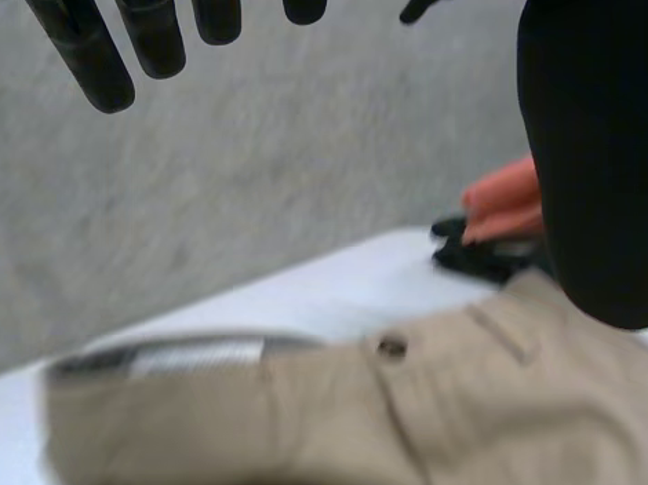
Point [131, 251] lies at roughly 72.0 cm from the camera.
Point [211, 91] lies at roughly 76.2 cm from the camera.
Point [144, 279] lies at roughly 73.3 cm from the camera.
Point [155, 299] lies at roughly 74.7 cm from the camera.
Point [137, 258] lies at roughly 72.5 cm from the camera.
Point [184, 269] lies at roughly 76.9 cm from the camera.
